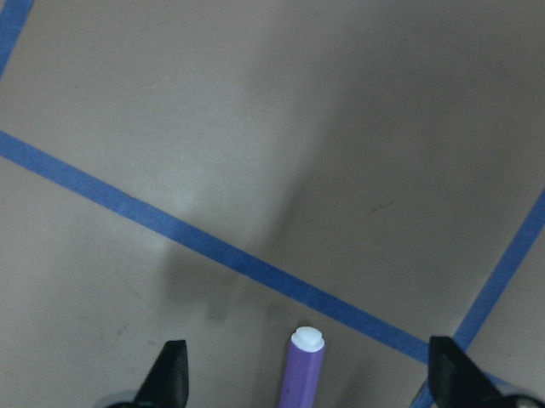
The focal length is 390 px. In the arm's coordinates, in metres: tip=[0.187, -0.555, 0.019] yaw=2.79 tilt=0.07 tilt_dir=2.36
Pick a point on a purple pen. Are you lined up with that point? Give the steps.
Purple pen: at (307, 346)
Going straight down, the gripper lands at: (299, 323)
Offset right in the image ≈ 0.003 m
Offset up in the image ≈ -0.008 m
Image right, in the arm's axes = (cos(yaw), sin(yaw)) = (cos(2.79), sin(2.79)) = (-0.939, 0.344)
Image up, in the arm's axes = (-sin(yaw), cos(yaw)) = (-0.344, -0.939)
Move = offset right · image right + offset up · image up = 0.003 · (-0.939, 0.344) + (-0.008) · (-0.344, -0.939) = (0.000, 0.009) m
Goal = tip + move = (0.187, -0.555) + (0.000, 0.009) = (0.187, -0.546) m
Distance to move = √(0.000² + 0.009²) = 0.009 m
Lined up (within 0.02 m)? 0.009 < 0.02, so yes
